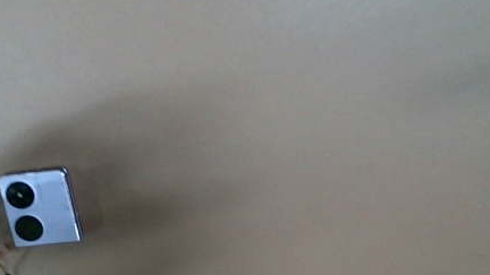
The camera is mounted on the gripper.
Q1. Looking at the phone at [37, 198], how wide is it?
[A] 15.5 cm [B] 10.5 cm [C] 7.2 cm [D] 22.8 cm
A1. C

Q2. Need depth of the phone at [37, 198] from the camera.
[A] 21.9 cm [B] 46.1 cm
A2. B

